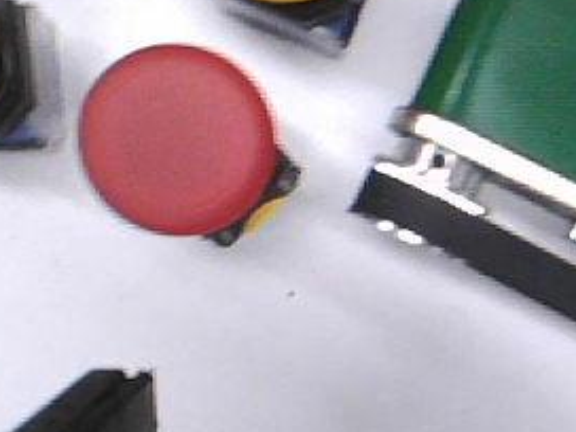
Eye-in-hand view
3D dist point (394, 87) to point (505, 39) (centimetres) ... 7.1
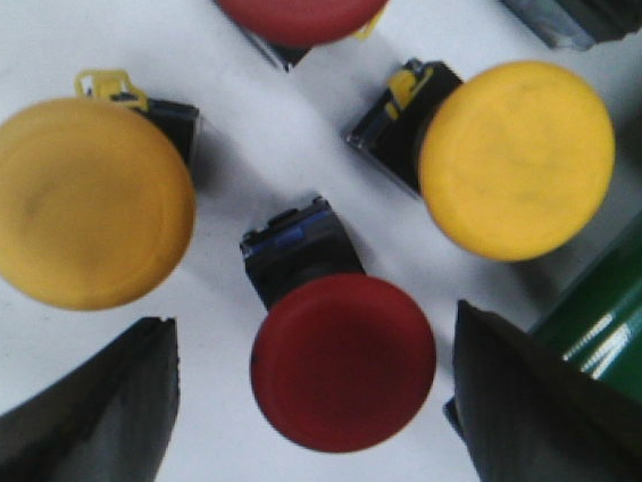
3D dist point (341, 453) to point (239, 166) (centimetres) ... 9.2
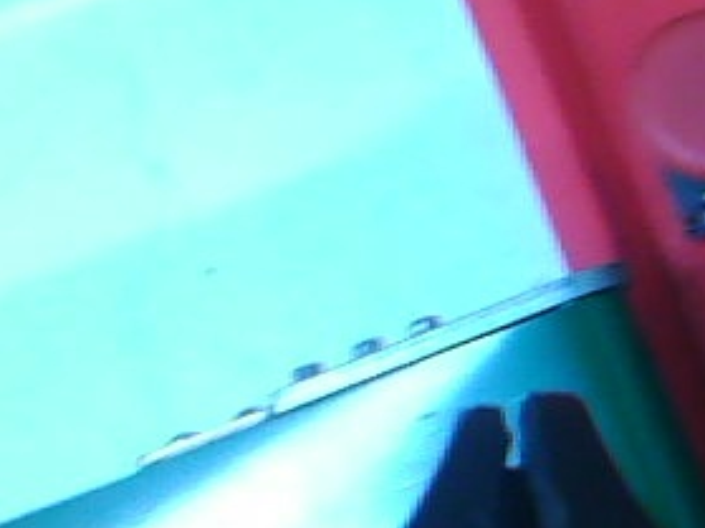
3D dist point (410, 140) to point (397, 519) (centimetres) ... 12.5
